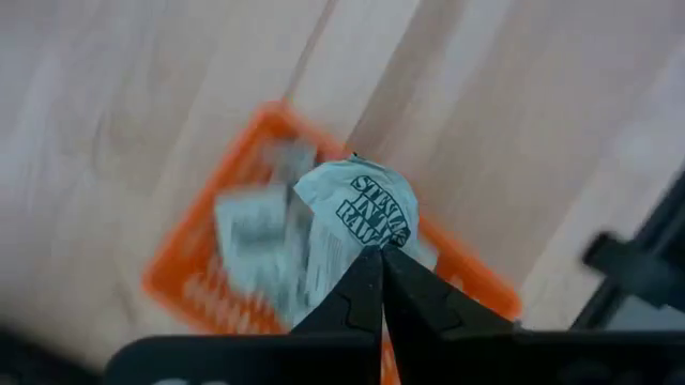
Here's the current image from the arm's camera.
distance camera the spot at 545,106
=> Around 20.0 cm.
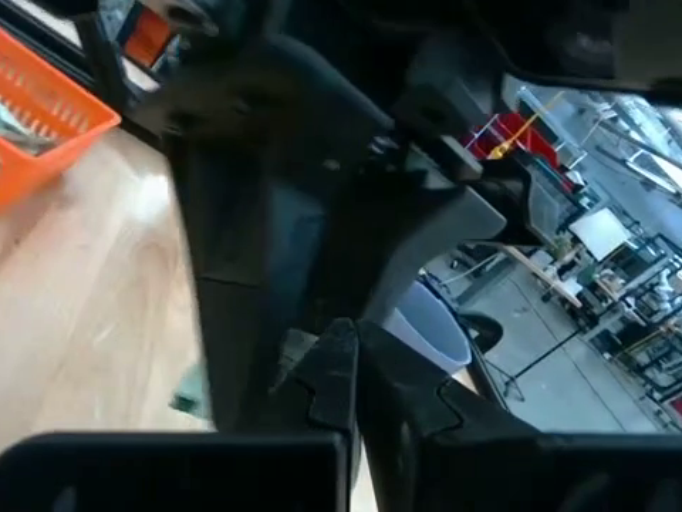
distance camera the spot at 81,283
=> Around 26.4 cm.
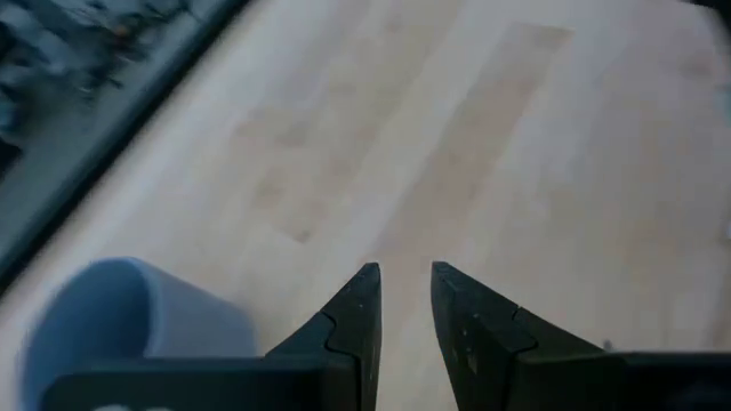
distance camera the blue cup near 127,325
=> Around 23.2 cm.
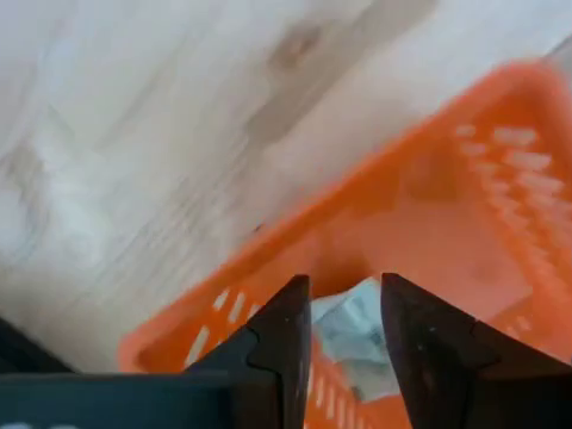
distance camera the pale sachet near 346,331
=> Around 12.8 cm.
